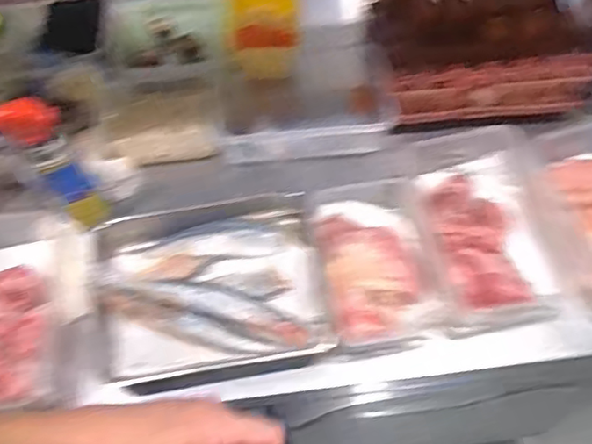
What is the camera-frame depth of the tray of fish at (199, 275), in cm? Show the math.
Opposite edges: (96, 305), (317, 269)
Actual size parallel to the image plane: about 29.1 cm
Size in pixels = sqrt((317 - 96)^2 + (305 - 269)^2) = 224 px
Focal length: about 600 px
Distance from the camera = focal length * actual size / size in pixels = 600 * 29.1 / 224 = 77.9 cm
